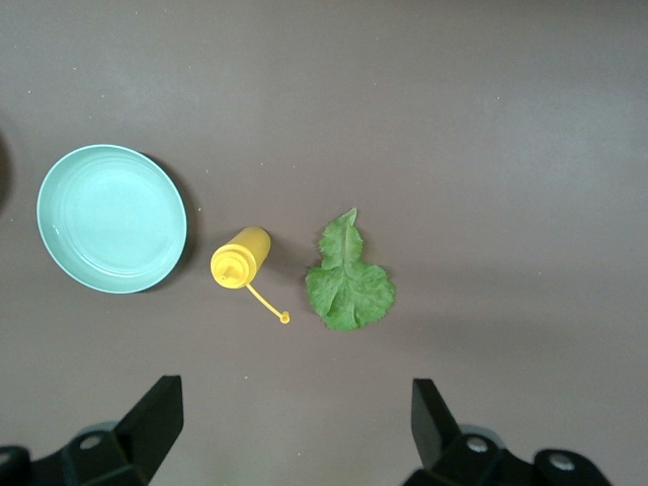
If you average the pixel positions of the yellow squeeze bottle seen at x=237, y=262 and the leaf, is the result to the left or right of the leaf? Return JSON. Answer: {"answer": "left"}
As the wrist camera sees it, which direction, right or left, brings the gripper toward contact with the leaf? Return JSON. Answer: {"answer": "right"}
